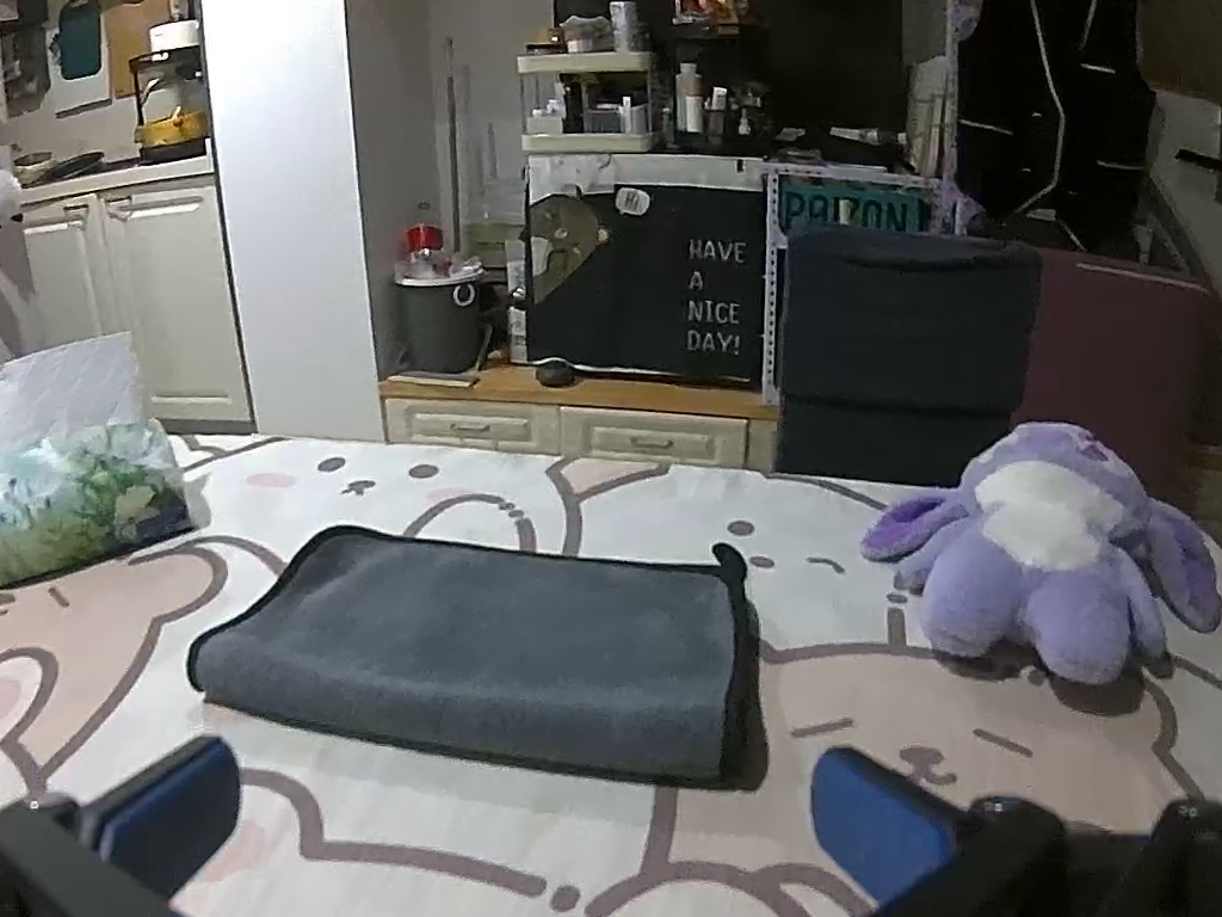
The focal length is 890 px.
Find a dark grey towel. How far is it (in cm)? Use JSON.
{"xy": [618, 670], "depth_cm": 47.8}
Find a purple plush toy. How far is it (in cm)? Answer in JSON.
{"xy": [1042, 535], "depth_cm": 46.7}
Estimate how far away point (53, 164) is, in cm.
259.3
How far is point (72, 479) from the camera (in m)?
0.59
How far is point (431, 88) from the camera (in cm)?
238.4
